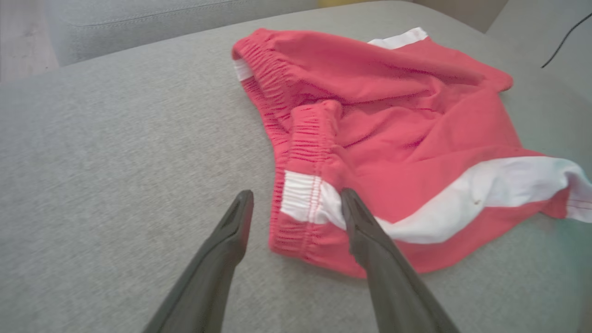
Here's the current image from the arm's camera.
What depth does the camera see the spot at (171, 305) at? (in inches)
Depth: 2 in.
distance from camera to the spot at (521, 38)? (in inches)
27 in from the camera.
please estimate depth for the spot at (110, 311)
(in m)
Looks like 0.10 m.
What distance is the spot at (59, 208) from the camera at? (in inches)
The depth is 5 in.
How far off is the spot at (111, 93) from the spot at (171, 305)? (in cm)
21 cm
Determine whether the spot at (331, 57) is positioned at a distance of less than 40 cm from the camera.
yes
